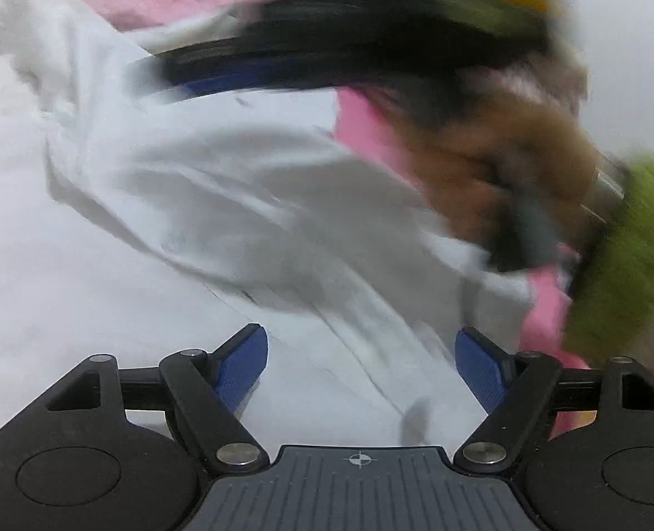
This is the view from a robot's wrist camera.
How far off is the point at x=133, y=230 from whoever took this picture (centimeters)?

Maybe 19 cm.

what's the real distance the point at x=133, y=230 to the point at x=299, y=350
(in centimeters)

Around 10 cm, point to point.

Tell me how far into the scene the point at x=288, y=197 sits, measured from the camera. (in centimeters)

It's 26 cm away.

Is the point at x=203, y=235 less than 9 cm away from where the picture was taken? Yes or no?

no

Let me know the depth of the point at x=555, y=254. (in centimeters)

The depth is 18 cm.

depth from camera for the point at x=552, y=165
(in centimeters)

17 cm from the camera.

